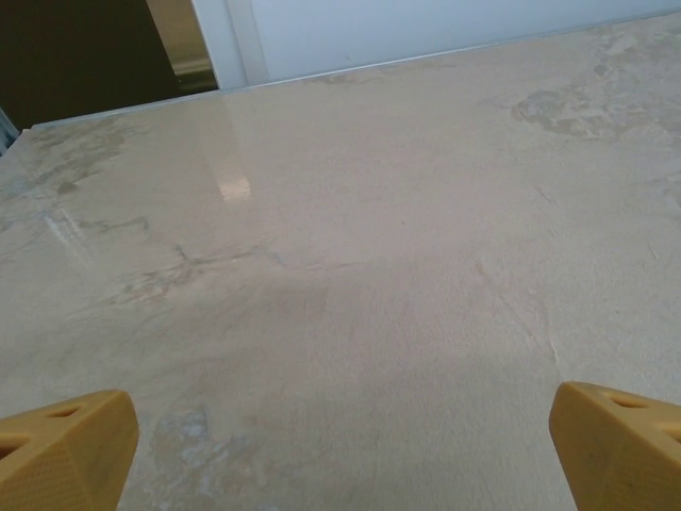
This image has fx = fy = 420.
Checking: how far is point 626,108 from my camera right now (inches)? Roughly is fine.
approx. 12 inches
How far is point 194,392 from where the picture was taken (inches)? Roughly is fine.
approx. 7 inches
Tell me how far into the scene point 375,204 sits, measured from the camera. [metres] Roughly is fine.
approx. 0.26 metres
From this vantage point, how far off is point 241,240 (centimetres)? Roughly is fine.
approx. 26 centimetres
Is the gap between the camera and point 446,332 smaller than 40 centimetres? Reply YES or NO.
YES
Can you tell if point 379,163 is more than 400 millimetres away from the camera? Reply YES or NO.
NO
